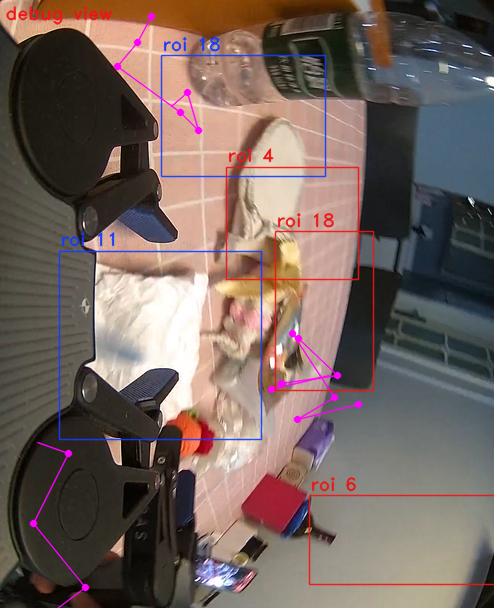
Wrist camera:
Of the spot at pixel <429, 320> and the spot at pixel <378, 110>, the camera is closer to the spot at pixel <378, 110>.
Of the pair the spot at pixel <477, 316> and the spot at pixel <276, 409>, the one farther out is the spot at pixel <477, 316>.
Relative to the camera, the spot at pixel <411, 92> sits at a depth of 90 mm.
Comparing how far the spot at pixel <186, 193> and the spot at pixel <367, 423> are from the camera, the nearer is the spot at pixel <186, 193>.
